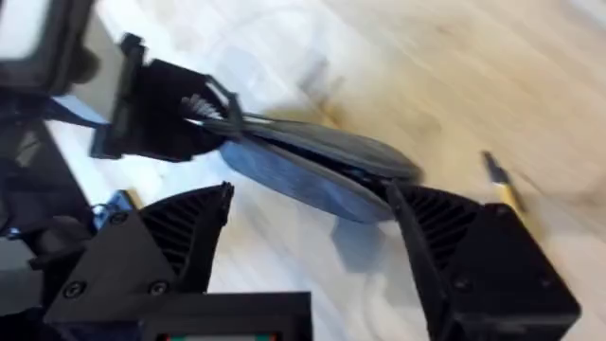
Could you check which is nearer to the camera, the pouch @ (312, 166) or the spot at (89, 93)?
The spot at (89, 93)
Say how much deeper the spot at (483, 102) sits than the spot at (132, 106).
2.4in
From this vantage point, how far off is the spot at (370, 172)?
11.4in
The spot at (481, 71) — depth?
13.5in
